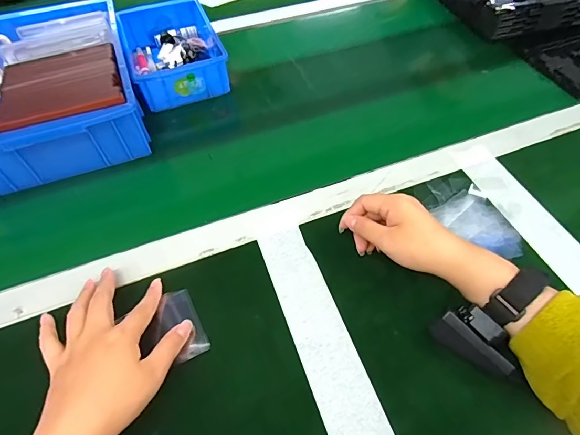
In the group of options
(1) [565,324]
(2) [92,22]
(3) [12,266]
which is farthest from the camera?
(3) [12,266]

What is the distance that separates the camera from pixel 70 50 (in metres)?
0.53

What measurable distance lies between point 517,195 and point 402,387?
275mm

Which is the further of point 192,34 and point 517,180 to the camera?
point 192,34

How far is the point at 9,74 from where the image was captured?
506mm

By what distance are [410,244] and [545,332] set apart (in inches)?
4.95

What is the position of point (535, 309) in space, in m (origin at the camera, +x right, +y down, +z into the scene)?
(0.201, 0.075, 0.301)

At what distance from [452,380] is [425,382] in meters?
0.02

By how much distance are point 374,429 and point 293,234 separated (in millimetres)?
205

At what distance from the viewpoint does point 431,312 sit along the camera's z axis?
0.36m

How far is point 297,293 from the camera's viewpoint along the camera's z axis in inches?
15.27

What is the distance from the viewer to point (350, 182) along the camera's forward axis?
471 millimetres

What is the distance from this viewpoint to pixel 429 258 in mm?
340

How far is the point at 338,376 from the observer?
1.113 ft

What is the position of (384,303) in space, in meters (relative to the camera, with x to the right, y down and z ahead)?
(0.094, 0.084, 0.370)

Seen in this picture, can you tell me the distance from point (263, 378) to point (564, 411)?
0.810 feet

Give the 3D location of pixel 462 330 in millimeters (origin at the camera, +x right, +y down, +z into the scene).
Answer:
(149, 97, 319)

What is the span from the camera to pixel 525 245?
40.7 centimetres

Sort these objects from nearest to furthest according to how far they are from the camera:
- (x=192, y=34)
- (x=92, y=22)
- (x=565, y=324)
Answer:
1. (x=565, y=324)
2. (x=92, y=22)
3. (x=192, y=34)

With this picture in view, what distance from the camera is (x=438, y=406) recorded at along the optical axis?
1.049 feet

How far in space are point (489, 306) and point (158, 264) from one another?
13.04 inches

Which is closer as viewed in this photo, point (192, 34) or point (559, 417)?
point (559, 417)

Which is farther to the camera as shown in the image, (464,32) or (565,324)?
(464,32)
